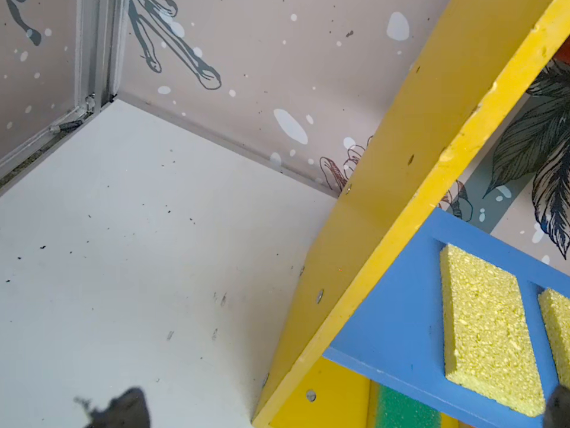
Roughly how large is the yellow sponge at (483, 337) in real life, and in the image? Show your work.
True span ≈ 12.0 cm
Edges: (464, 251), (498, 401)
Span in pixels = √((498 − 464)² + (401 − 251)²) = 154 px
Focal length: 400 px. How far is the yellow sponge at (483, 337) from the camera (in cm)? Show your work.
Depth = focal length × true span / span in pixels = 400 × 12.0 / 154 = 31.2 cm
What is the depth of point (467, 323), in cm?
31.3
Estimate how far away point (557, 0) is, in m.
0.135
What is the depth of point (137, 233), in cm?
42.6
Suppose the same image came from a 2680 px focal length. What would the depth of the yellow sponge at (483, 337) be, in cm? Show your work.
Depth = focal length × true span / span in pixels = 2680 × 12.0 / 154 = 208.8 cm
